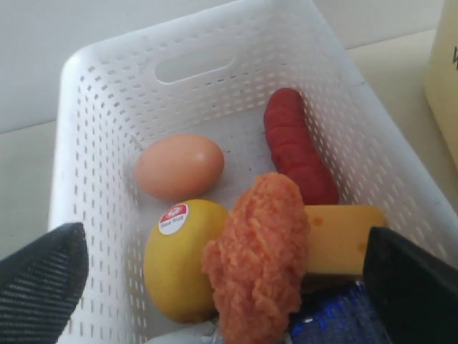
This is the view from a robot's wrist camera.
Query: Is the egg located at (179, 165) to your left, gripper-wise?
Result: yes
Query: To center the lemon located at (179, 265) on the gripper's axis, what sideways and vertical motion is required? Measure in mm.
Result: 23mm left, 31mm down
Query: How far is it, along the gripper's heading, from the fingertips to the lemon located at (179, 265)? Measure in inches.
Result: 1.2in
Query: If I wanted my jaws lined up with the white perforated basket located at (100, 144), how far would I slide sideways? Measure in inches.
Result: 3.0in left
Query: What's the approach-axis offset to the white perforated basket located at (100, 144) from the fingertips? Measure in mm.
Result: 98mm
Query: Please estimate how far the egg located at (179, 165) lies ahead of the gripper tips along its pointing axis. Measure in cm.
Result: 10.0cm
